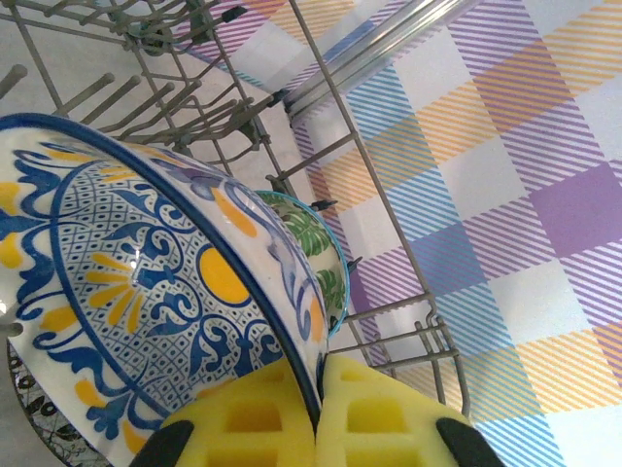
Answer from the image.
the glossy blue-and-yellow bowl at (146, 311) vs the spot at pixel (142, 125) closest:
the glossy blue-and-yellow bowl at (146, 311)
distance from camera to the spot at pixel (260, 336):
5 inches
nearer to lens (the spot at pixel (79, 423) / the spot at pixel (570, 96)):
the spot at pixel (79, 423)
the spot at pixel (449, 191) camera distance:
21 inches
